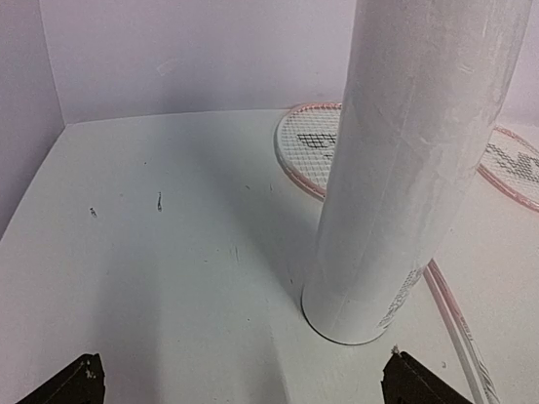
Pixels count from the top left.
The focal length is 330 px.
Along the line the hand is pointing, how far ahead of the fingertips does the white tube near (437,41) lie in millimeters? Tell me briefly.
Still 33 mm.
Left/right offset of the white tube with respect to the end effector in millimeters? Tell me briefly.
From here, 59 mm right.
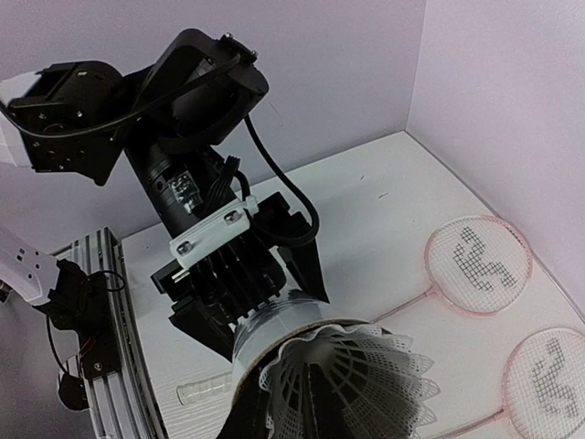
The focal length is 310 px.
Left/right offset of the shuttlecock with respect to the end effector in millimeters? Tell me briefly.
From here, 30 mm right.
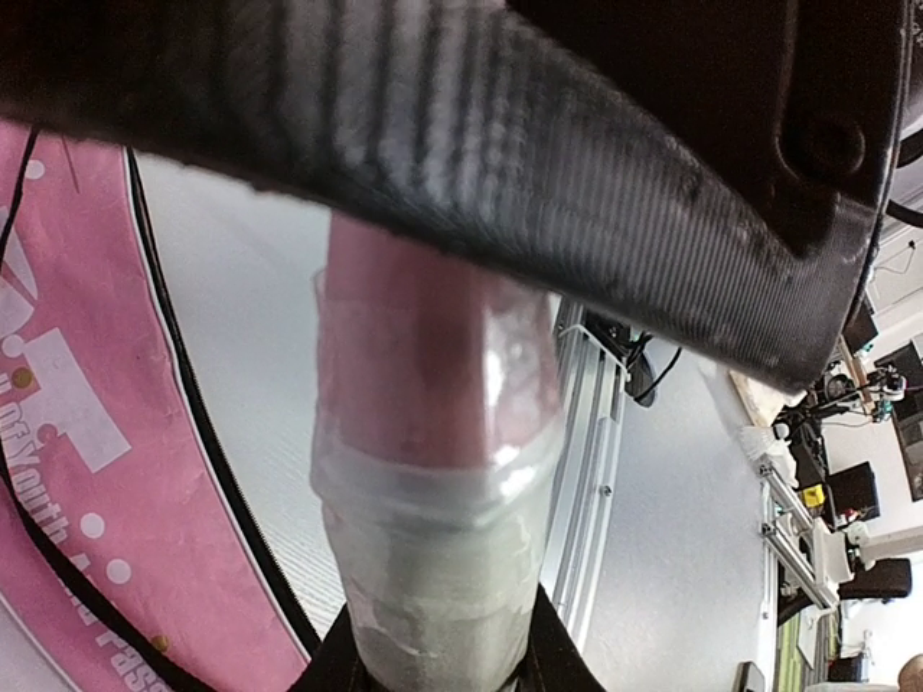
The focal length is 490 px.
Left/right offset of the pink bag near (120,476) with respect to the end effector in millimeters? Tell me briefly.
From here, 159 mm left.
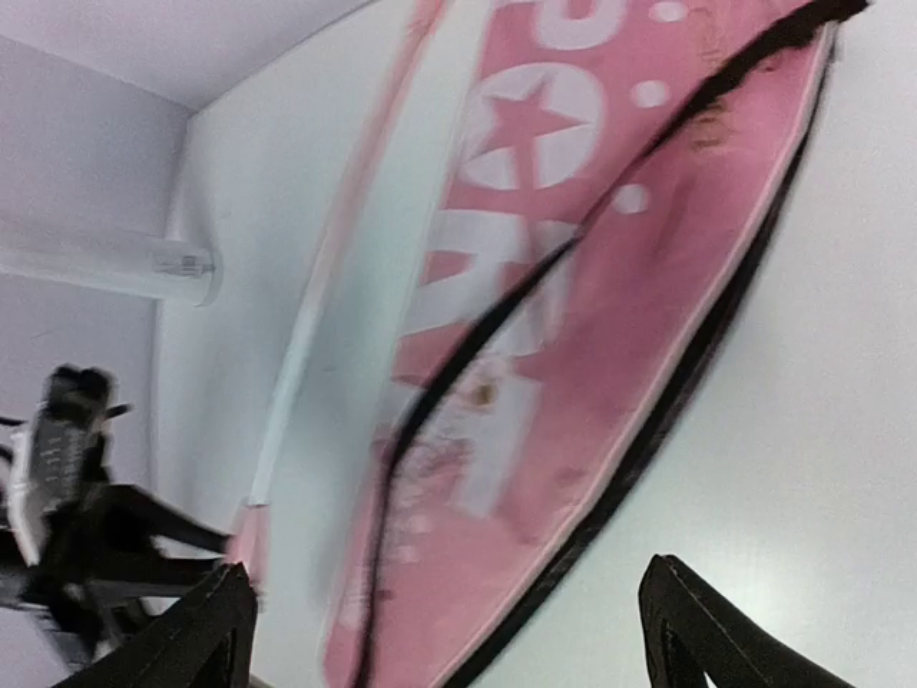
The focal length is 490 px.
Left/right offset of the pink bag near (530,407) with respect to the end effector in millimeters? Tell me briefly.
From here, 48 mm right.
